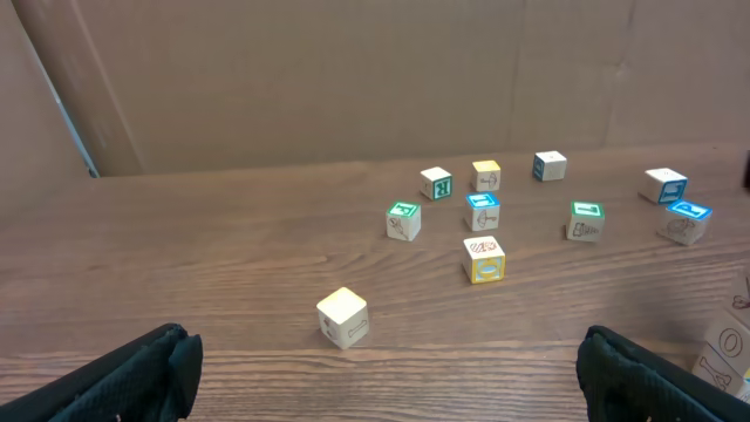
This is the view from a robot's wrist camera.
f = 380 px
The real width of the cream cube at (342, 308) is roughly 4.1 cm.
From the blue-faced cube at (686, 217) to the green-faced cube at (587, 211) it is 8.9 cm.
